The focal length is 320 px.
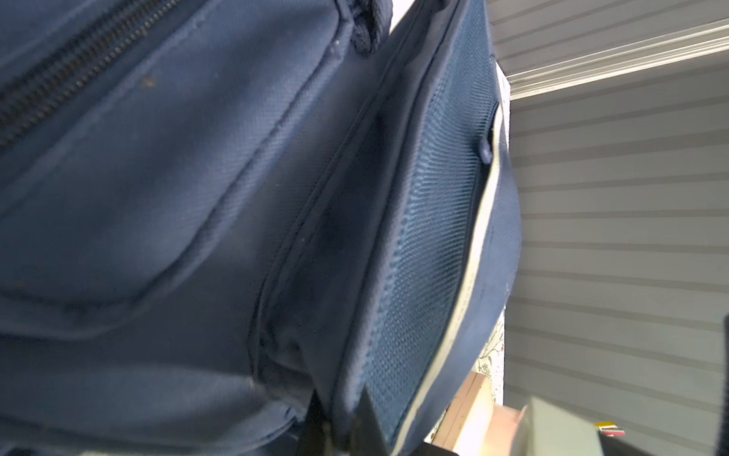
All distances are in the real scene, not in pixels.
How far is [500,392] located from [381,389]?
640 millimetres

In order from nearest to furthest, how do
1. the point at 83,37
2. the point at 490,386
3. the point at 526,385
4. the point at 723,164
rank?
1. the point at 83,37
2. the point at 490,386
3. the point at 723,164
4. the point at 526,385

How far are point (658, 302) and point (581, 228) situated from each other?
156mm

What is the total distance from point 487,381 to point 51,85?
0.552 m

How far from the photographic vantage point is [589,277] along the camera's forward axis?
65.8 cm

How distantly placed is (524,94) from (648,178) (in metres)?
0.283

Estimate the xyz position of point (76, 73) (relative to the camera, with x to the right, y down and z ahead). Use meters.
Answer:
(-0.061, -0.030, 0.062)

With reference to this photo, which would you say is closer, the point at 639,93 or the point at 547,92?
the point at 639,93

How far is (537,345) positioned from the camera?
695 mm

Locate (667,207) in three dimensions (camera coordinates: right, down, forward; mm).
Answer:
(517, -34, 604)

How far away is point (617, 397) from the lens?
24.29 inches

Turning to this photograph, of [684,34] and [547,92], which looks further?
[547,92]

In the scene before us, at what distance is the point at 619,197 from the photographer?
644 millimetres

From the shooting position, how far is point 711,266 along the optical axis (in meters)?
0.567

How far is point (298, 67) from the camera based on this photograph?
0.092 meters

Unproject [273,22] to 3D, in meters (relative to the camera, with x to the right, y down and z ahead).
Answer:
(-0.026, -0.055, 0.089)

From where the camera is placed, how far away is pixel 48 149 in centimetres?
5.9

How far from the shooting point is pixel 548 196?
712 mm

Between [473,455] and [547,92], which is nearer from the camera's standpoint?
[473,455]

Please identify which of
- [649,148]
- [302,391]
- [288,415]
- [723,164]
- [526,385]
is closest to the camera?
[302,391]

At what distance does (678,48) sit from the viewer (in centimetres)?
60.8

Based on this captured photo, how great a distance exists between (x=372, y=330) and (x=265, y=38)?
0.081 m

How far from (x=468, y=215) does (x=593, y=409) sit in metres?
0.687
